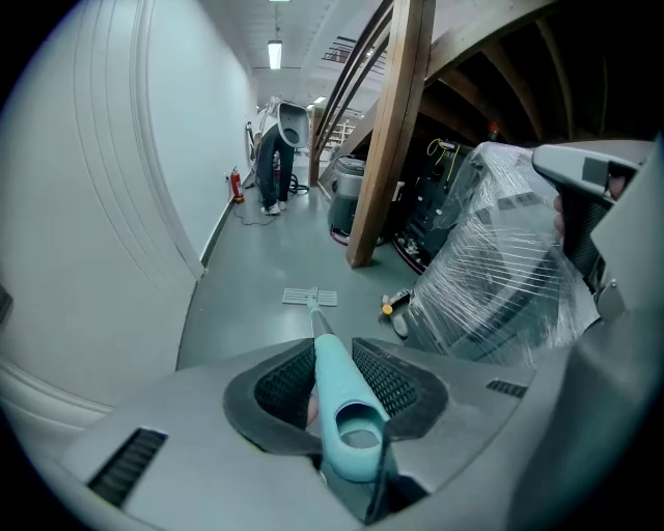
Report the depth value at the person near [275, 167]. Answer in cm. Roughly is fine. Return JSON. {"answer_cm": 171}
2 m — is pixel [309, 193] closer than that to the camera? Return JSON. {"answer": false}
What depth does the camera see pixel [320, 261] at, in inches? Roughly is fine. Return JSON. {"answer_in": 59}
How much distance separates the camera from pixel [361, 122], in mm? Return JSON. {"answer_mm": 1214}
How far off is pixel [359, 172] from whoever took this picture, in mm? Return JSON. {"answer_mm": 1222}
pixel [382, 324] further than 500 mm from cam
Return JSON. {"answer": true}
